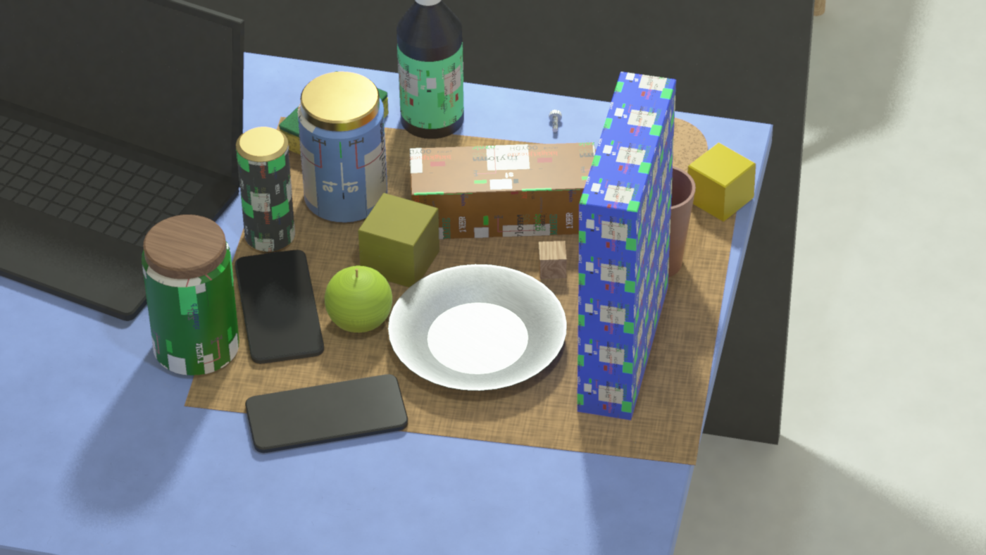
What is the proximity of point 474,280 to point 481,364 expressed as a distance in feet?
0.364

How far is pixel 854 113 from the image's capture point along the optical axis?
4.441 metres

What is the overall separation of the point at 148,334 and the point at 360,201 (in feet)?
0.881

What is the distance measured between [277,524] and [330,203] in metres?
0.420

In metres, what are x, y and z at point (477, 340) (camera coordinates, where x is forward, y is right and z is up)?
(3.023, -0.015, -0.064)

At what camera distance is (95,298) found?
306.2cm

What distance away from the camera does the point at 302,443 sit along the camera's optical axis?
9.580 feet

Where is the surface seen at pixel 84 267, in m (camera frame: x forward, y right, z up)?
(3.096, -0.422, 0.010)

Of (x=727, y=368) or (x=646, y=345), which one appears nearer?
(x=646, y=345)

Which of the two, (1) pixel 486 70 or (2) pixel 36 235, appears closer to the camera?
(2) pixel 36 235

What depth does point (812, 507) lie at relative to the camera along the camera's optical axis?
388.2 centimetres

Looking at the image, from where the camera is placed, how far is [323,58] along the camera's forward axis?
3670 mm

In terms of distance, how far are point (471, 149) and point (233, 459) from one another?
447 millimetres

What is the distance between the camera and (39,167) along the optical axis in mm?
3208

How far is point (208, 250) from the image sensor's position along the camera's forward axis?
2.912 m

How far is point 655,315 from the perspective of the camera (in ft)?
9.881

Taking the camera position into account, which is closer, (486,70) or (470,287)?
(470,287)
